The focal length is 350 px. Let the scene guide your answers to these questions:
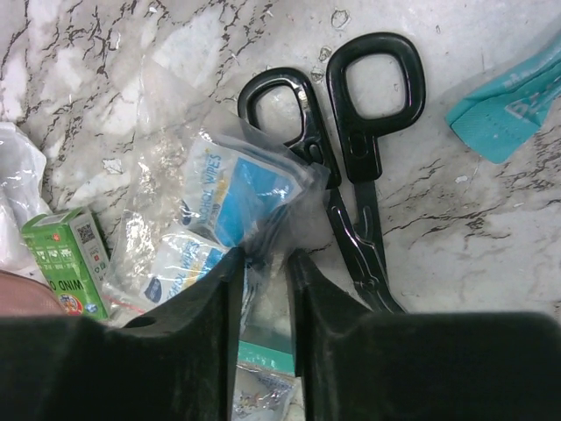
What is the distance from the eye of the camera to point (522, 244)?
12.2 cm

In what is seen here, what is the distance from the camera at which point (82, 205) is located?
182 millimetres

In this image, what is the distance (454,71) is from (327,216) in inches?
2.63

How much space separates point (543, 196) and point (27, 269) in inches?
10.37

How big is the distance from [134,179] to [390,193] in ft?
0.383

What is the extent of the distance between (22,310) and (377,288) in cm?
20.5

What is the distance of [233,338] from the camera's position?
0.379 feet

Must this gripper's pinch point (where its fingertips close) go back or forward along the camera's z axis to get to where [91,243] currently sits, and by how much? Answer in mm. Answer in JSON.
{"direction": "forward", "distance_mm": 27}

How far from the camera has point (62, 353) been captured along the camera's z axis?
0.032m

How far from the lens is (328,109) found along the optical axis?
124 millimetres

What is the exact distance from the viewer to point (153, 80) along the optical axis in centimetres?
14.2

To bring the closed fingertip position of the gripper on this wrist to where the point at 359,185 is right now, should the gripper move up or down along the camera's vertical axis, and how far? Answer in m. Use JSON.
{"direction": "up", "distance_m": 0.028}

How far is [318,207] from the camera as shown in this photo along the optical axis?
13.8 cm

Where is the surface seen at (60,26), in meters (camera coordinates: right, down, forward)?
(-0.095, -0.079, 0.146)

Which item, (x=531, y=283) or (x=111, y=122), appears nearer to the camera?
(x=531, y=283)

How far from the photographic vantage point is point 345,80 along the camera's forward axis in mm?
117

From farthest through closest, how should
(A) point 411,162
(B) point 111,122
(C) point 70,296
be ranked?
(C) point 70,296 → (B) point 111,122 → (A) point 411,162

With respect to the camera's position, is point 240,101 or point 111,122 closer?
point 240,101

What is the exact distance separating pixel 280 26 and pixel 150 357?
113 millimetres

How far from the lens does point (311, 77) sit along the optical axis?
0.122m

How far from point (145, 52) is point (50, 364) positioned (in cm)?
13.7

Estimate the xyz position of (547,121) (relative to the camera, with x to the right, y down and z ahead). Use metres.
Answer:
(0.083, -0.028, 0.107)

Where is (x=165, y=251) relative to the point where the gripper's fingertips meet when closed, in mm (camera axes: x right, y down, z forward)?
(-46, 0, 8)

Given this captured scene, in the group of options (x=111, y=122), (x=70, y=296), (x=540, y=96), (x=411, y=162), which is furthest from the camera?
(x=70, y=296)

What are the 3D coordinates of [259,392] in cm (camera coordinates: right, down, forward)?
(-1.2, 9.9, 18.8)

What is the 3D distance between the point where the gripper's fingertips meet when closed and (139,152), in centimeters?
7.5
